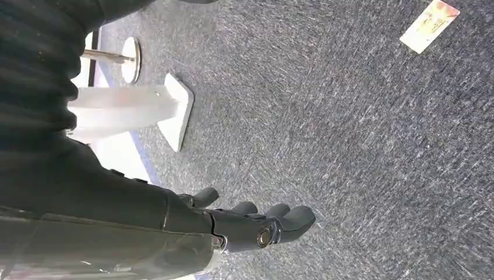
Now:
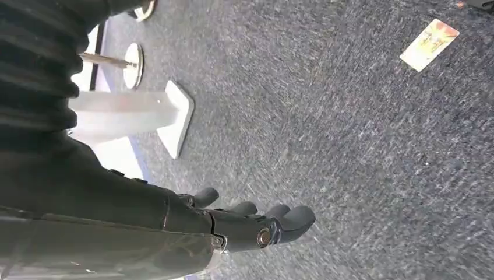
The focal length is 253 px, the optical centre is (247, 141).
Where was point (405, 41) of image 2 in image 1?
[405, 22]
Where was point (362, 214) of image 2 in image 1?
[365, 199]
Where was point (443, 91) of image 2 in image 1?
[444, 72]
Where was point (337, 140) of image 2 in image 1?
[338, 127]
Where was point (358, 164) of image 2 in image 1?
[359, 149]
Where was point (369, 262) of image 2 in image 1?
[372, 245]
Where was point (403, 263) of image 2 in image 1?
[406, 245]
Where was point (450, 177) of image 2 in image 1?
[451, 158]
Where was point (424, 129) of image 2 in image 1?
[425, 112]
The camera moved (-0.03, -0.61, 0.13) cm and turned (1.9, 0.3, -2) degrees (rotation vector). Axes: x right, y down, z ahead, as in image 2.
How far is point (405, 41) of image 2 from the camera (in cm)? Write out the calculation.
Match in image 1: (405, 22)
Lens distortion: small
Without the rotation = (405, 22) rotated by (-1.9, -0.3, 2) degrees = (405, 38)
Parallax in y = 38 - 41 = -3 px, too small to triangulate
Depth ≈ 59.1 cm
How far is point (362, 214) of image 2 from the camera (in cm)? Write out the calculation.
Match in image 1: (365, 199)
Lens distortion: small
Without the rotation = (365, 199) rotated by (-1.9, -0.3, 2) degrees = (362, 212)
Parallax in y = 212 - 214 = -2 px, too small to triangulate
Depth ≈ 66.5 cm
